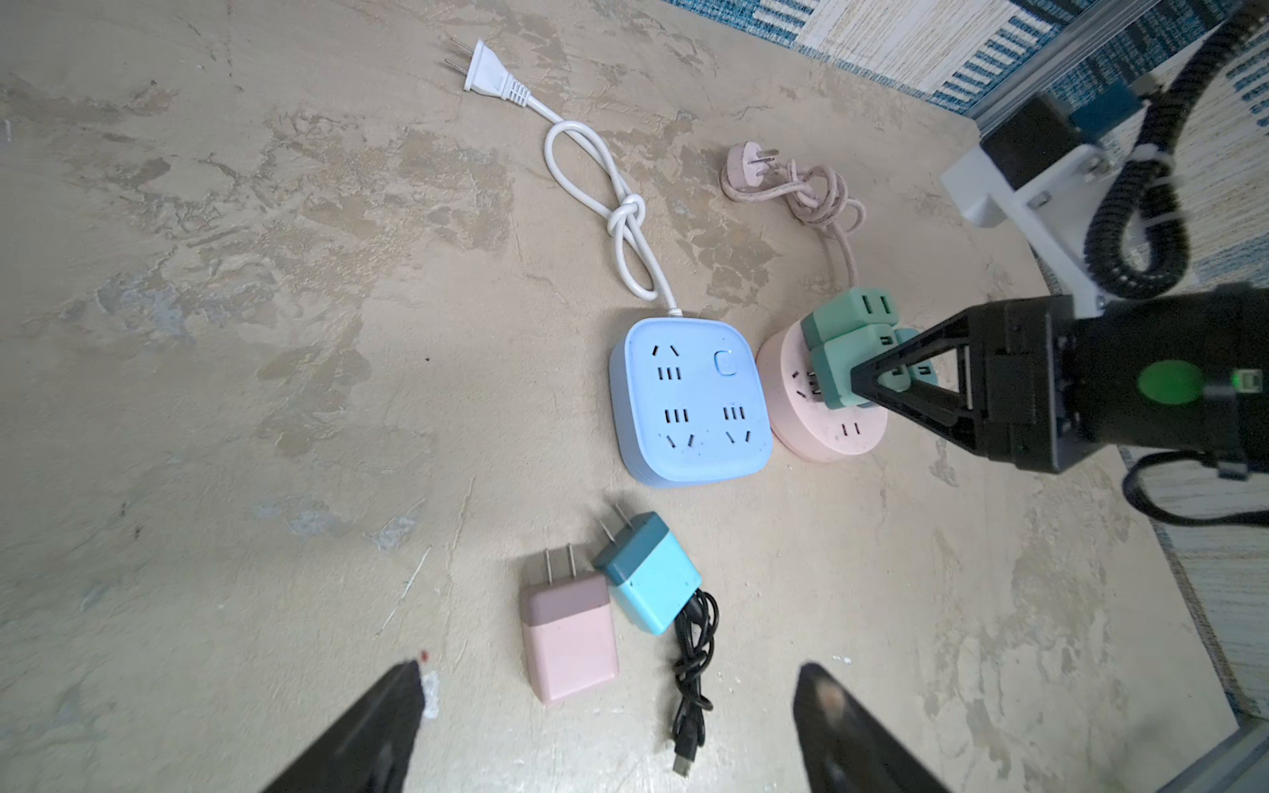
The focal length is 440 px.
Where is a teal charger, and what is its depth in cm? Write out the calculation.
Location: (648, 581)
Edge pixels: (614, 598), (684, 550)
Span in pixels = sqrt((684 - 614)^2 + (598 - 550)^2) = 85 px
Actual span ≈ 4.4 cm
Distance from the camera = focal length * actual span / span in pixels = 440 * 4.4 / 85 = 22.8 cm
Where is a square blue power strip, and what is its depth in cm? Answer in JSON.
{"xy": [693, 404], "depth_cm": 27.0}
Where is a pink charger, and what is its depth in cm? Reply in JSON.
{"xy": [567, 643], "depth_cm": 20.8}
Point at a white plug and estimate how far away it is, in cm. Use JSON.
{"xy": [488, 68], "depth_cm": 30.7}
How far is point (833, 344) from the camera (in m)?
0.29
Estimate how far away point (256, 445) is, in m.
0.21
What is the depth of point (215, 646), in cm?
18.4
